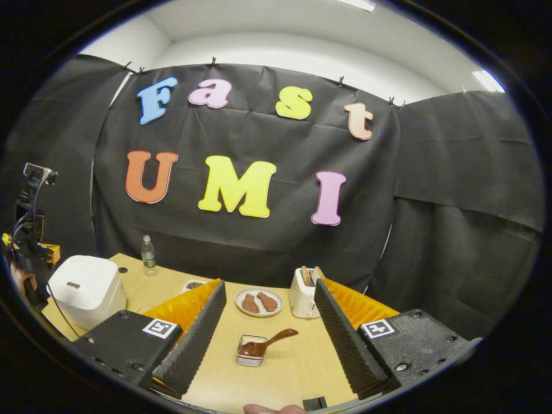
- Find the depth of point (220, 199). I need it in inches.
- 36 in
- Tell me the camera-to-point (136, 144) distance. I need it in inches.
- 29 in
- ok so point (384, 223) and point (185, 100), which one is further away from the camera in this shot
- point (384, 223)
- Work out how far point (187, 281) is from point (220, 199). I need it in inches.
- 19 in
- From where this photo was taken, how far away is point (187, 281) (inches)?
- 29 in
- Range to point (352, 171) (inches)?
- 38 in
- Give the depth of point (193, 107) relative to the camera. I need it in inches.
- 32 in
